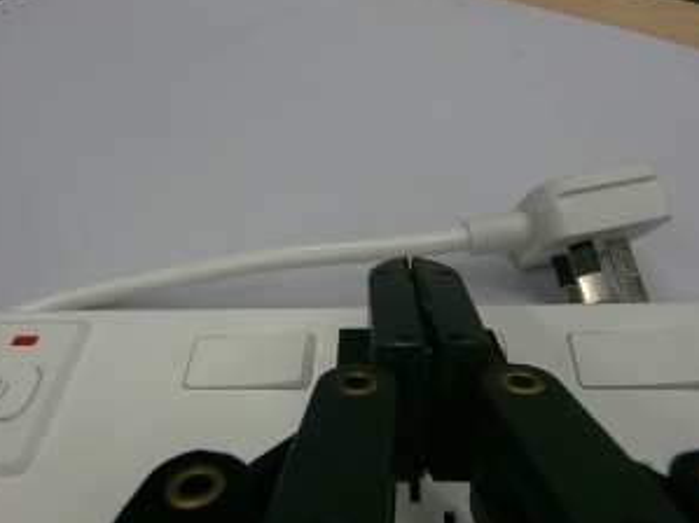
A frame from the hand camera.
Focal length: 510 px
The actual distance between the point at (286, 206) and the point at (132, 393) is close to 0.092 m.
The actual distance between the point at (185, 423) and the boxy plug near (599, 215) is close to 0.112 m.
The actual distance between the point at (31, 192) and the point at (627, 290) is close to 0.222 m.
